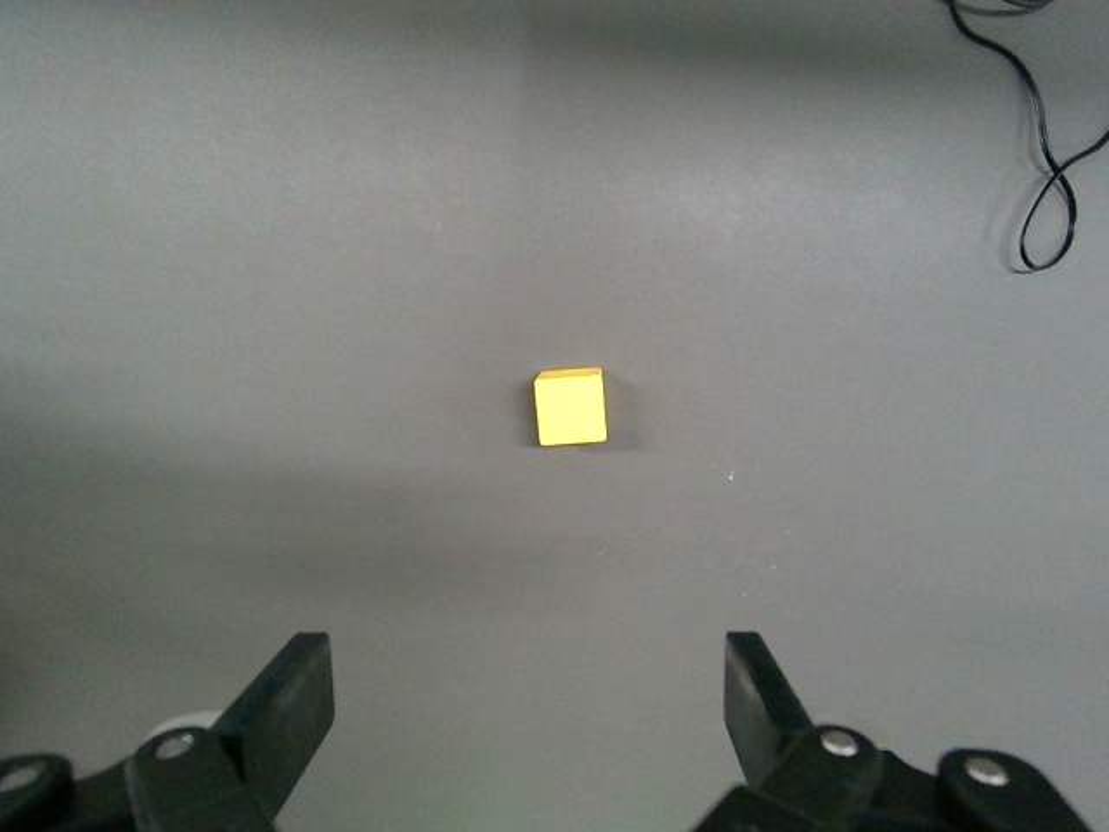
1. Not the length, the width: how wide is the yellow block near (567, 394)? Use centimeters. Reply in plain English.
The real-world width of the yellow block near (567, 394) is close to 4.9 cm.
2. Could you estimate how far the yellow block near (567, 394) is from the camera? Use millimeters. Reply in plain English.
The yellow block near (567, 394) has a depth from the camera of 497 mm.
